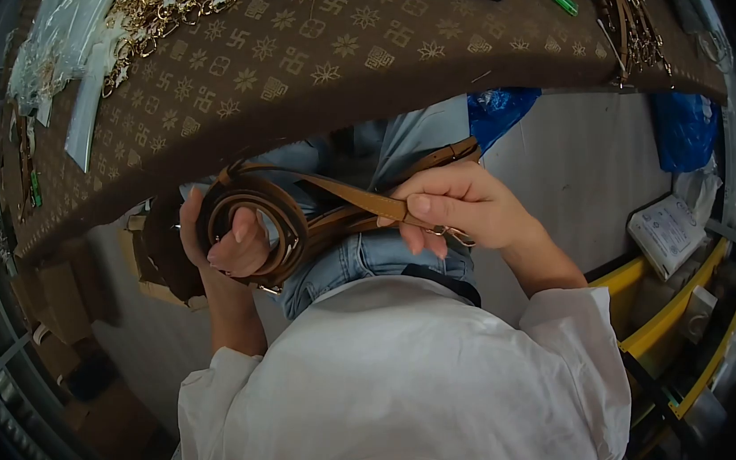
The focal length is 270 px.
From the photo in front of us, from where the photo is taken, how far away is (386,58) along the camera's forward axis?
0.196 meters

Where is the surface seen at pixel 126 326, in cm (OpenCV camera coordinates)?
(-137.3, 58.0, 102.7)

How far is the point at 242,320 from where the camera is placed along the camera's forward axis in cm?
27.0

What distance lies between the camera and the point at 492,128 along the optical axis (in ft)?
2.582

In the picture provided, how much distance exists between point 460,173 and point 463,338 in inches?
4.88

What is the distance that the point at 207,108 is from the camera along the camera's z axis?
0.671 feet

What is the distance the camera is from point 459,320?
202mm

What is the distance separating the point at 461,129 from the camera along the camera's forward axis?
39.4 centimetres

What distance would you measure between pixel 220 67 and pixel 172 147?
9.7cm

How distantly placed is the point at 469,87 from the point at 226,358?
389 millimetres

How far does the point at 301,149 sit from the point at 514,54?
0.550 metres

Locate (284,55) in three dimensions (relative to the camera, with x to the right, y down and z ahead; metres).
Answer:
(-0.071, -0.152, 0.194)

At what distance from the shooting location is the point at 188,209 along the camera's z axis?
0.545ft

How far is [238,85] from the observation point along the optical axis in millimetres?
200

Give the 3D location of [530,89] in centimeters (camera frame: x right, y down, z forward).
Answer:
(52.5, -43.7, 67.3)

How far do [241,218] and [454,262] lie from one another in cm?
30.3

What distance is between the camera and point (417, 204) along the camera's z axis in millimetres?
182

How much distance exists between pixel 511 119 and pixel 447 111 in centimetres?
53.4
